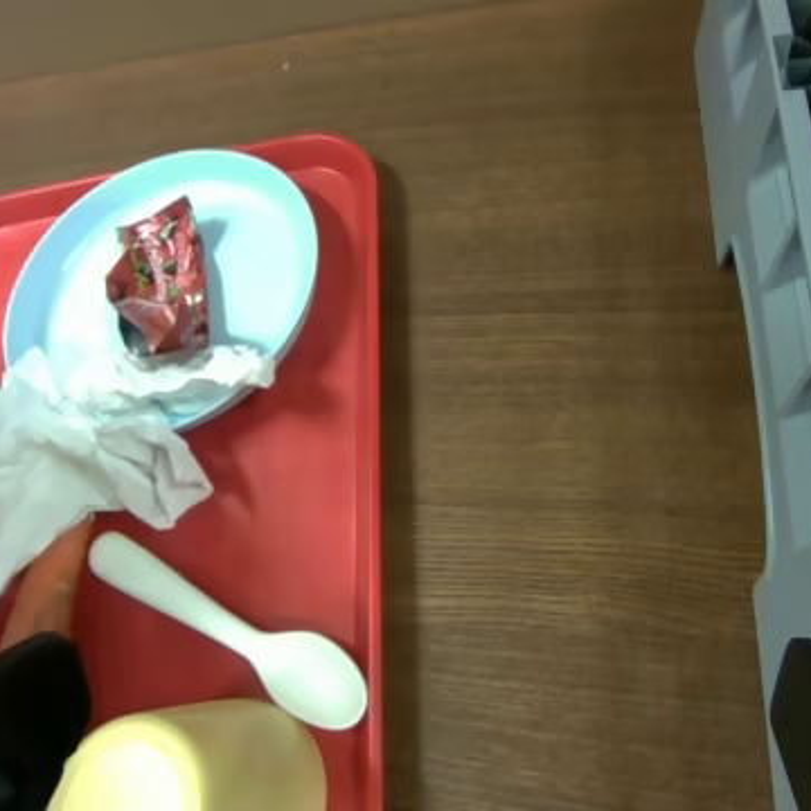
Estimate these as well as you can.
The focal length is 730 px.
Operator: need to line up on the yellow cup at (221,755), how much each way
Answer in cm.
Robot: Left: 6.6 centimetres, then down: 13.0 centimetres.
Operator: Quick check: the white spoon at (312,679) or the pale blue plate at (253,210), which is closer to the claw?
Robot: The white spoon.
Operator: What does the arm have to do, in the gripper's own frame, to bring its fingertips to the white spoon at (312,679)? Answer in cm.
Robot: Left: 4.6 centimetres, then down: 15.3 centimetres, then forward: 15.0 centimetres.
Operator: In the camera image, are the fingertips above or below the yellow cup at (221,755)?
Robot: Above.
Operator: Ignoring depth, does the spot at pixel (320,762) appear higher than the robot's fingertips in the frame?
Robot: No.
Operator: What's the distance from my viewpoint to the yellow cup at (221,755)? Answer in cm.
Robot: 23.5 centimetres.
